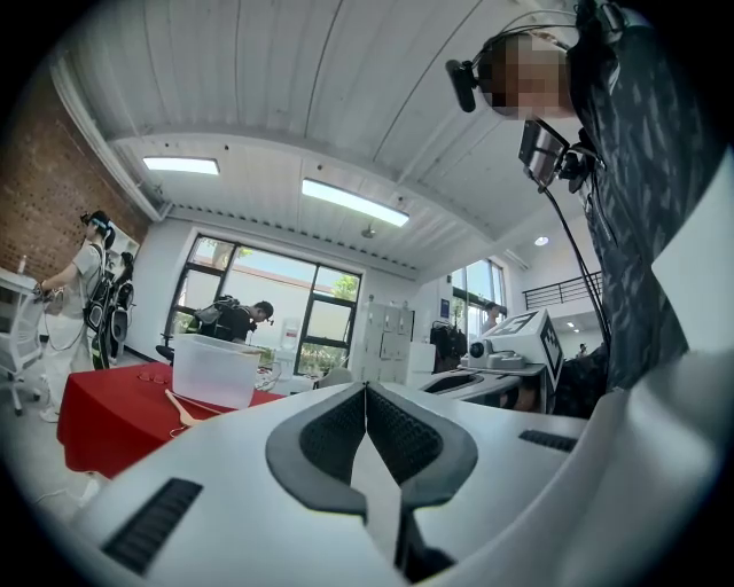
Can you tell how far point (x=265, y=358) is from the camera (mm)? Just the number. 3009
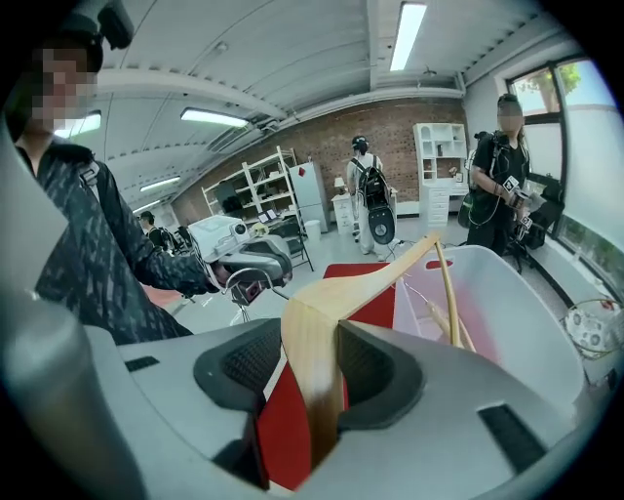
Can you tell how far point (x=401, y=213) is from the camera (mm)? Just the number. 3495
